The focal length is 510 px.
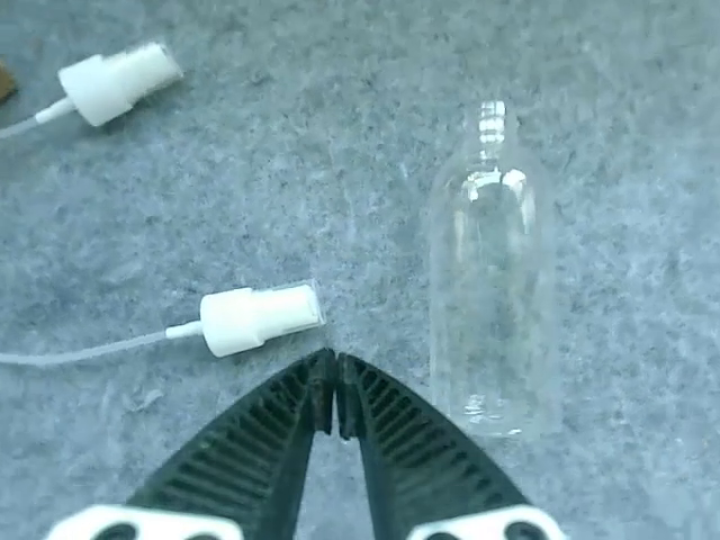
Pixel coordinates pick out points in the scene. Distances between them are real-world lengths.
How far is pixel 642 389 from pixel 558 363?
0.03m

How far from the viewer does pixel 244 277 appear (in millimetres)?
196

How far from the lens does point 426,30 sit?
20.7cm

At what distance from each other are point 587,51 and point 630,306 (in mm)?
102

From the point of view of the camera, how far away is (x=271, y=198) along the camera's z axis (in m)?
0.20

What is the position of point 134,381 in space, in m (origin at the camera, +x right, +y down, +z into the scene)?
(-0.090, 0.042, 0.194)

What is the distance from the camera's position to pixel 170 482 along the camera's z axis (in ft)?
0.27

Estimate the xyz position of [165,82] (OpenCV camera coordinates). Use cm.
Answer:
(-8.2, -7.5, 20.2)

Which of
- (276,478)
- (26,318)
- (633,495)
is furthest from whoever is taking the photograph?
(26,318)

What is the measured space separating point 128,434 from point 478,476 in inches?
6.05

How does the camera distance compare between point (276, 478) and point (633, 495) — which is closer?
point (276, 478)

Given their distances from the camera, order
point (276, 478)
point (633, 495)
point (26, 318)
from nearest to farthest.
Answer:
point (276, 478) < point (633, 495) < point (26, 318)

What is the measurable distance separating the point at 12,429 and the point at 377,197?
0.17 m

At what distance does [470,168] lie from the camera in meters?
0.20

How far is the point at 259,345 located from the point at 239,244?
4.2 centimetres

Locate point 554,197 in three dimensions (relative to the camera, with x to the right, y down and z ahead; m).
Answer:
(0.069, -0.028, 0.194)

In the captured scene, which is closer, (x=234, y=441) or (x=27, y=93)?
(x=234, y=441)

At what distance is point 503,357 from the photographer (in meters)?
0.19

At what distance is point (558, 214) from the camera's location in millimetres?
193

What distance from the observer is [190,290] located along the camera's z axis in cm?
19.7

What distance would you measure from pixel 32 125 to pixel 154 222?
0.07 metres

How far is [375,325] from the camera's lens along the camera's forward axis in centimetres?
19.1
